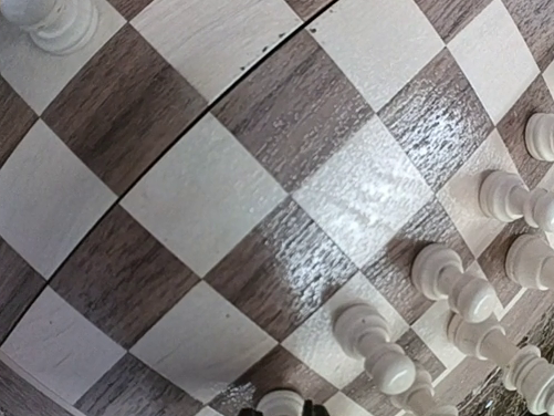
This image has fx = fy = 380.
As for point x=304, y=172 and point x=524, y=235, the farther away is point x=524, y=235.
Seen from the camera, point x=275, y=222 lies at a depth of 9 centimeters.
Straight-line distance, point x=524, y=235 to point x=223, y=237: 10 centimeters.
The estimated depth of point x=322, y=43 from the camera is 9 centimeters.
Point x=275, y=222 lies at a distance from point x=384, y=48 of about 5 centimeters.
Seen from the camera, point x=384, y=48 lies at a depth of 9 centimeters.
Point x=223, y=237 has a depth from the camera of 9 centimeters.
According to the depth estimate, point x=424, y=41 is 9 centimeters from the camera.
